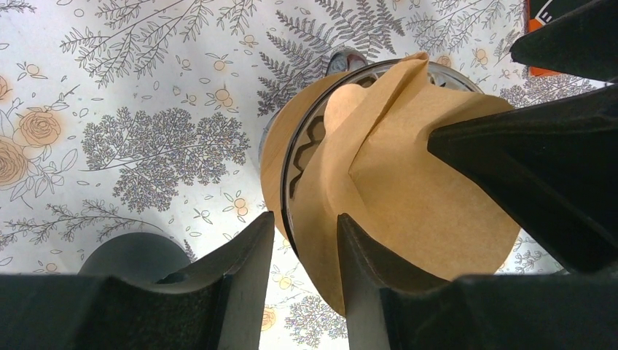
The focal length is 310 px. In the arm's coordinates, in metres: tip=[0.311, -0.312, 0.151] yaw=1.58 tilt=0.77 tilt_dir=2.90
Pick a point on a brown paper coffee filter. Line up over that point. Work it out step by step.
Brown paper coffee filter: at (374, 176)
Spot straight below the gripper: (305, 217)
Offset right in the image ≈ 0.028 m
Offset up in the image ≈ 0.021 m
Image right, in the arm's axes = (cos(yaw), sin(yaw)) = (cos(1.58), sin(1.58)) = (-0.009, 1.000)
Image up, in the arm's axes = (-sin(yaw), cos(yaw)) = (-1.000, -0.009)
Move = offset right × image right + offset up × image up = 0.028 × (-0.009, 1.000) + 0.021 × (-1.000, -0.009) = (-0.021, 0.028) m
Goal = tip + move = (0.311, -0.312) + (-0.021, 0.028) = (0.290, -0.284) m
Distance to move = √((-0.021)² + 0.028²) = 0.035 m
Lined up already (within 0.02 m)? 0.035 ≥ 0.02, so no
